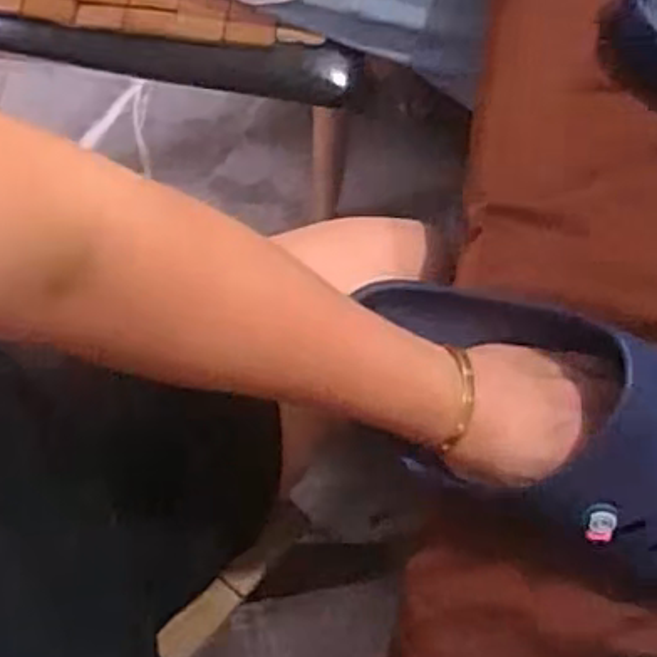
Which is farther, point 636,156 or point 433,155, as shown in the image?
point 433,155

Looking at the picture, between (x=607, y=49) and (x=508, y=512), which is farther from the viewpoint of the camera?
(x=607, y=49)

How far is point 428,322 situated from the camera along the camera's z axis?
1.728ft

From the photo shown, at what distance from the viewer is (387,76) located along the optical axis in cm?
116.2

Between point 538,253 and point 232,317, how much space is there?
10.14 inches

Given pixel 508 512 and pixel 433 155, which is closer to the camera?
pixel 508 512

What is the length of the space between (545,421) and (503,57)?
0.255 meters

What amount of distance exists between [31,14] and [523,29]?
44.9 cm

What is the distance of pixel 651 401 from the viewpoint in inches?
18.53

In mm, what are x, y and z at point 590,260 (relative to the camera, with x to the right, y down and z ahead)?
(160, -42, 568)

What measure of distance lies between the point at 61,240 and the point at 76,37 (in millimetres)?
555

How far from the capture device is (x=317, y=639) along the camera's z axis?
1041 mm

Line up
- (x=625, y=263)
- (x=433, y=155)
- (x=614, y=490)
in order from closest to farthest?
(x=614, y=490) → (x=625, y=263) → (x=433, y=155)

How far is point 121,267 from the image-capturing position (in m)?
0.349

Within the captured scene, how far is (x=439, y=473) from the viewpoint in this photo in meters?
0.499

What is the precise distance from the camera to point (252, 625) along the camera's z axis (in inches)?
40.99

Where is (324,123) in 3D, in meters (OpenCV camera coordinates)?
(-0.005, -0.263, 1.197)

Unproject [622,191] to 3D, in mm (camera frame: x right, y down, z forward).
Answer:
(180, -84, 568)

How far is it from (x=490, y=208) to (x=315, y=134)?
0.653m

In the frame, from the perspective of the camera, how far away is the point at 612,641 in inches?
20.13

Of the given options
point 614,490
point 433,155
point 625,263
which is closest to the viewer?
point 614,490

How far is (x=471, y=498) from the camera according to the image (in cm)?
49.8

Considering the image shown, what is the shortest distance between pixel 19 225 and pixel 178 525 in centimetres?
30.1
